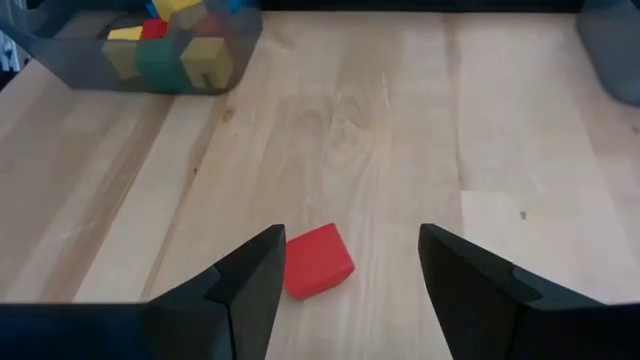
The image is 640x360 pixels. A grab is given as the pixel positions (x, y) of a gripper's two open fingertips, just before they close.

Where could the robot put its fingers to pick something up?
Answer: [[273, 279], [366, 252]]

